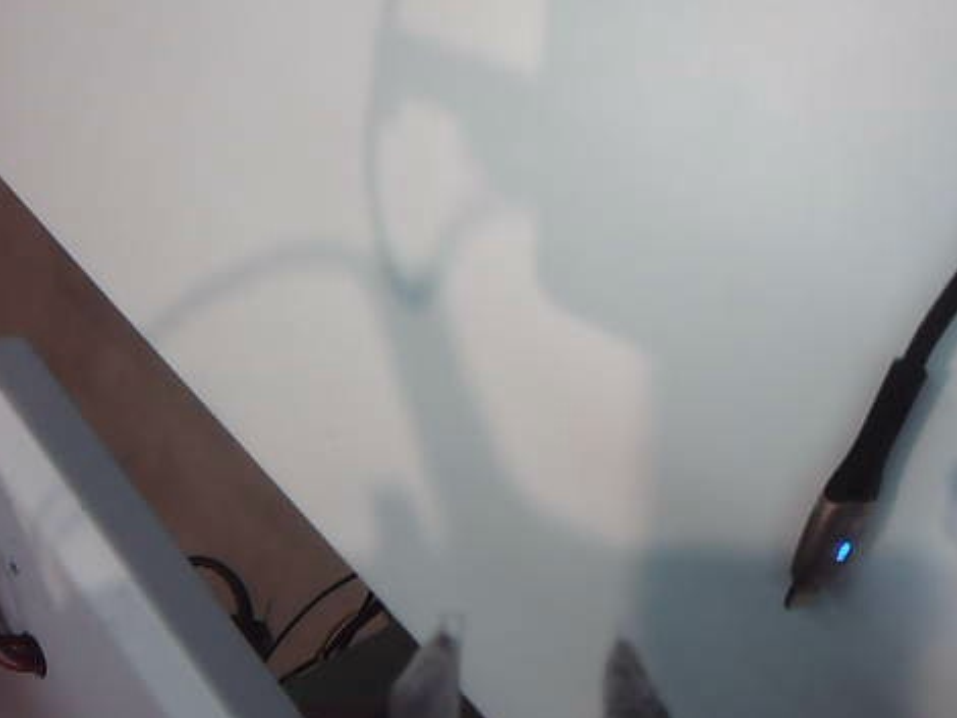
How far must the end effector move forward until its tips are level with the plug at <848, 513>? 51 mm.
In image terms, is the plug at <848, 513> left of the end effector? No.
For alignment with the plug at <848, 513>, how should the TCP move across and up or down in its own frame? 47 mm right, 32 mm down.
